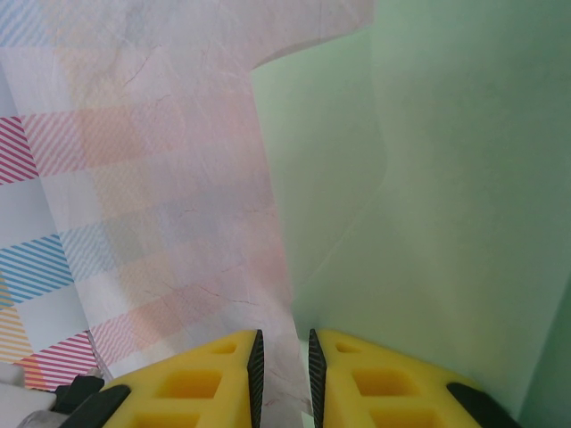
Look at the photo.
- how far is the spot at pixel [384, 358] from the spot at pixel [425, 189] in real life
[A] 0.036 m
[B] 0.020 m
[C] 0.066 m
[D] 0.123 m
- [A]
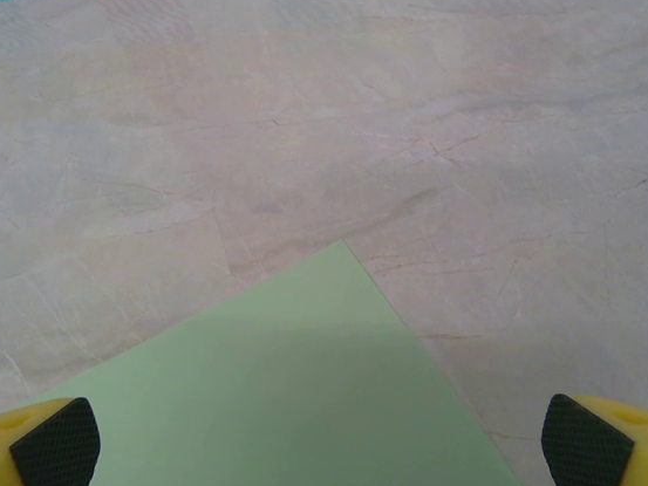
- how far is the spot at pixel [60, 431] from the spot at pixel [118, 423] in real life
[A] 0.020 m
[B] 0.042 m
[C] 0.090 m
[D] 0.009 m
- [C]
